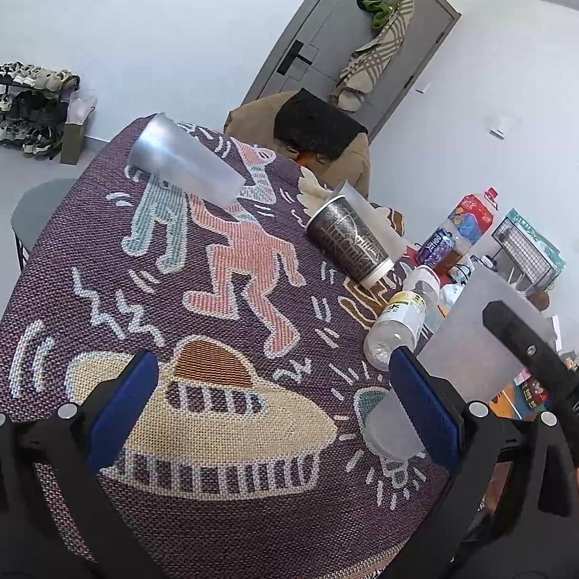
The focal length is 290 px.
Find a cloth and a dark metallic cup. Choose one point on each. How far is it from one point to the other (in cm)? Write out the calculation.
Cloth: at (370, 59), depth ≈ 128.2 cm
Dark metallic cup: at (336, 227), depth ≈ 42.3 cm
Gap in the image plane ≈ 124.4 cm
Depth gap = 128.2 − 42.3 = 85.9 cm
Total distance = √(gap in the image plane² + depth gap²) = √(124.4² + 85.9²) = 151.2 cm
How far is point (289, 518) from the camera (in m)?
0.163
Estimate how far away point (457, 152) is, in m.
1.164
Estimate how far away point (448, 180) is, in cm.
120.8
